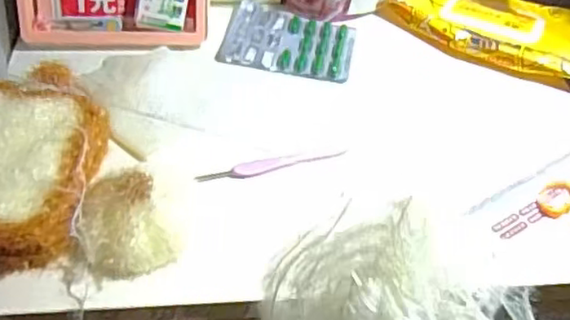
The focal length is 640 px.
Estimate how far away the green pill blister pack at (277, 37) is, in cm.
60.0
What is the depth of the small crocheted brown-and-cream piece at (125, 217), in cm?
41.5
